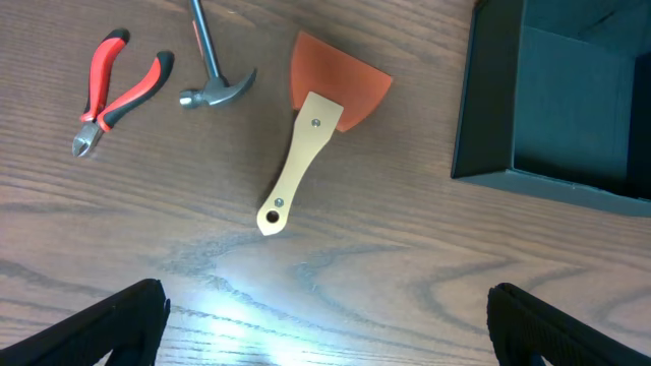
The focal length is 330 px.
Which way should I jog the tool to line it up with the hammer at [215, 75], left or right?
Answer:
Left.
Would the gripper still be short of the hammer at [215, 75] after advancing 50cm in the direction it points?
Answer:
No.
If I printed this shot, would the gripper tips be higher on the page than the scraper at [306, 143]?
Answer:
No.
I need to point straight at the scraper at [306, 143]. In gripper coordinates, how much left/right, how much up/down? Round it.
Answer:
2cm left and 2cm down.
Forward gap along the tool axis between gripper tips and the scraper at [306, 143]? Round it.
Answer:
Approx. 20cm.
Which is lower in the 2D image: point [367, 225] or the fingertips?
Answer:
The fingertips.
